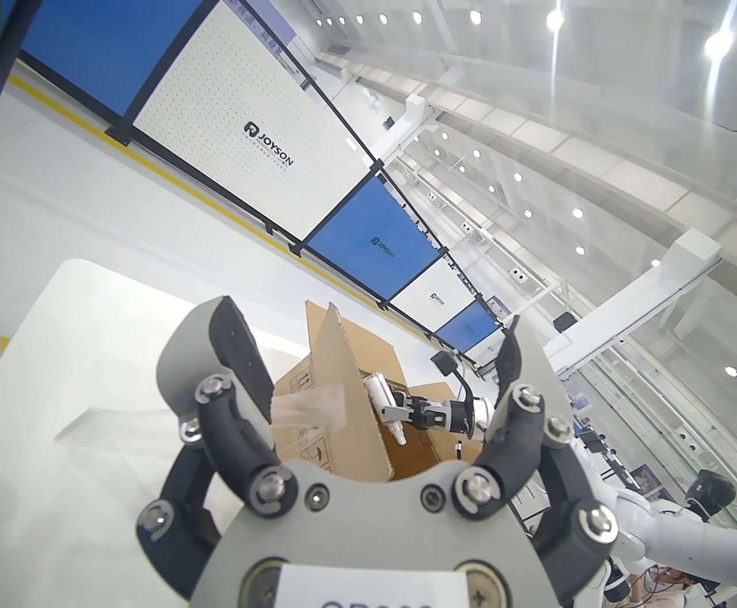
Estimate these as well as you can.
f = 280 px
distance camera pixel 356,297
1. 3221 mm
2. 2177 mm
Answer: 1.
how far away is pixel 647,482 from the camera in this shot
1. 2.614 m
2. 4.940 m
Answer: 2.
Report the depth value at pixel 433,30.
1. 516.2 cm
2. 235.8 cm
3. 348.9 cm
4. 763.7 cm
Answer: 1.
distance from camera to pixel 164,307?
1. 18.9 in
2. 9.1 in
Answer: 1.
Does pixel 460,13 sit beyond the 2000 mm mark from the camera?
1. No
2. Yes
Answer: 2.
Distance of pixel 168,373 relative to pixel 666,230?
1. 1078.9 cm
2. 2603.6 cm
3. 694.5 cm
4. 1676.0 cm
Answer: 3.
